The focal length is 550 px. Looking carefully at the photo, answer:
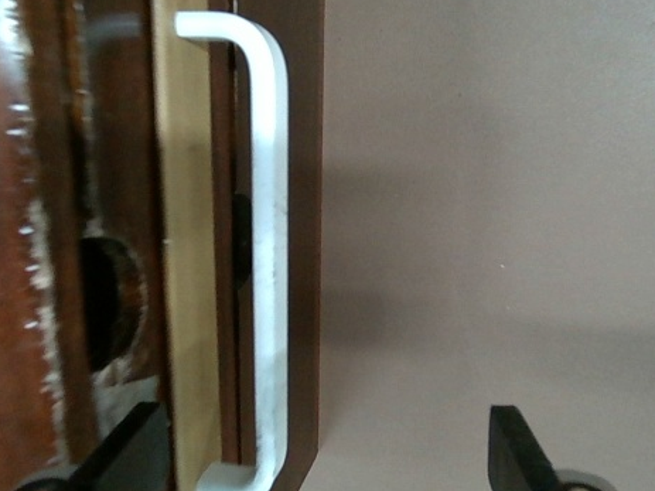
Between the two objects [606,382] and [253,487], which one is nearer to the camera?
[253,487]

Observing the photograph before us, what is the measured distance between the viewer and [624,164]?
274 mm

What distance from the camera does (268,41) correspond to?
159 mm

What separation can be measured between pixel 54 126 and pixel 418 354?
0.254m

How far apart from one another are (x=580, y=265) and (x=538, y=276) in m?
0.023

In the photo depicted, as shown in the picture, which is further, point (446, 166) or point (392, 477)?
point (392, 477)

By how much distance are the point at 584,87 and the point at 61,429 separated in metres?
0.270

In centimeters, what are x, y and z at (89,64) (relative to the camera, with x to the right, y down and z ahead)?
(-5.8, -4.4, 13.6)

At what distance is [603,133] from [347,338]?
7.43 inches

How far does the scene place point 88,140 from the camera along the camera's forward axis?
138 millimetres

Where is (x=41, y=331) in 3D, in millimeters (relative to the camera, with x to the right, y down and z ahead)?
(-68, 21, 136)

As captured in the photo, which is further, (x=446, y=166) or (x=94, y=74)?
(x=446, y=166)

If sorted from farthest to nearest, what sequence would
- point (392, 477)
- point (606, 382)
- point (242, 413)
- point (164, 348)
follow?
1. point (392, 477)
2. point (606, 382)
3. point (242, 413)
4. point (164, 348)

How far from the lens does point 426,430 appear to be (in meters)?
0.342

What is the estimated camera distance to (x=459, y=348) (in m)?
0.324

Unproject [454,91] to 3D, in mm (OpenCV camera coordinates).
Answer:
(69, -84, 292)

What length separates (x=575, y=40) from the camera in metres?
0.268

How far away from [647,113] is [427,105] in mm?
112

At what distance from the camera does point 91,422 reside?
5.93 inches

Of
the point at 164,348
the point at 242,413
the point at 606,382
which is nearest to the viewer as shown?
the point at 164,348

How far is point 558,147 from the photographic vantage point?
282 millimetres

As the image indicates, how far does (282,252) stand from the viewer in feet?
0.578

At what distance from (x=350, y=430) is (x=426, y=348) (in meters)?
0.079
